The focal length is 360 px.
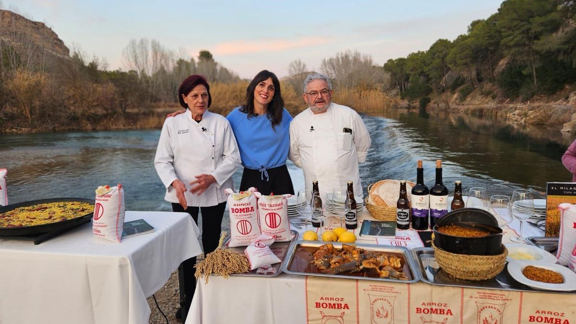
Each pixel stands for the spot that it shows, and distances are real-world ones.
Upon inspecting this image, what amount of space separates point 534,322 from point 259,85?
2603 millimetres

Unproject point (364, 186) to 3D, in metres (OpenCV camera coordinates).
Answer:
(2.05, 0.65, 9.56)

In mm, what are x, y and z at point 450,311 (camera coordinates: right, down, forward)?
(685, 631, 1502)

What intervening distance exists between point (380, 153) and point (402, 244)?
10879mm

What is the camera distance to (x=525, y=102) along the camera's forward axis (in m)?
27.2

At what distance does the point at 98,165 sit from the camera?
14.2 m

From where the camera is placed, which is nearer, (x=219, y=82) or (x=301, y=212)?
(x=301, y=212)

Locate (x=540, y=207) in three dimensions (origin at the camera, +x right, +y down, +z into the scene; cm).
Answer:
(171, 31, 240)

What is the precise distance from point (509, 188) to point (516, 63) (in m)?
31.8

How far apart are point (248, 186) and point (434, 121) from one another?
22490 mm

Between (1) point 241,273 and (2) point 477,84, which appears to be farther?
(2) point 477,84

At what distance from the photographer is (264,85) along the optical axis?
10.7ft

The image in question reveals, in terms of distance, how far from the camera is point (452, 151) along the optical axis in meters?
12.2

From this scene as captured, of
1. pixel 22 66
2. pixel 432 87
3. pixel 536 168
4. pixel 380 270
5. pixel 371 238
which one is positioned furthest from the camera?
pixel 432 87

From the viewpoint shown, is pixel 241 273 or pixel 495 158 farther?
pixel 495 158

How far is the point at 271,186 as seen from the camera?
11.4 feet

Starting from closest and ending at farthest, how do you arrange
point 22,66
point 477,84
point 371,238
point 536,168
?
1. point 371,238
2. point 536,168
3. point 22,66
4. point 477,84

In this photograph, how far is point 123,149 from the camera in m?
17.7

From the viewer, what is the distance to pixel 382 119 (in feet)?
63.8

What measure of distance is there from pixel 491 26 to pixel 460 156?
31861 mm

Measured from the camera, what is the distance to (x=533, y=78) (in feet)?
92.5

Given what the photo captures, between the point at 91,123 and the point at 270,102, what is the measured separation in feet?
86.3

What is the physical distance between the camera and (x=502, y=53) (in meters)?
36.2
